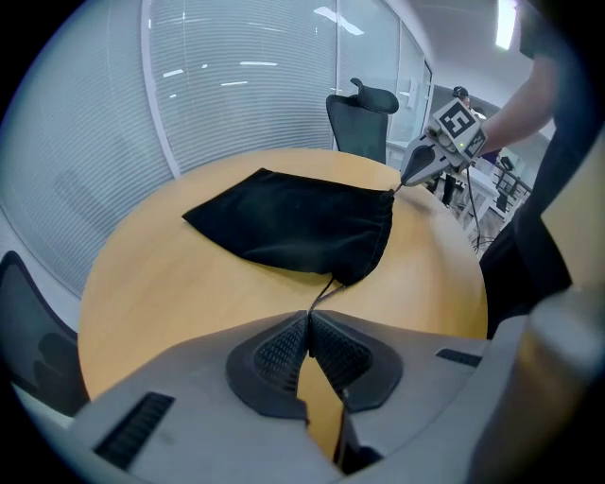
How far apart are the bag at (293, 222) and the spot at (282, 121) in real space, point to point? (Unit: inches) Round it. Approximately 33 in.
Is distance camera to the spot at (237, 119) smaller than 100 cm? yes
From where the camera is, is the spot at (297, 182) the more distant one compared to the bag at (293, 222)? yes
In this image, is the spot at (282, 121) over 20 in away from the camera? yes
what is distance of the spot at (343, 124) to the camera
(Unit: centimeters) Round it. The spot at (343, 124) sits about 60 cm away.
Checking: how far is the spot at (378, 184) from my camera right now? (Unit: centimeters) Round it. The depth is 33 cm.
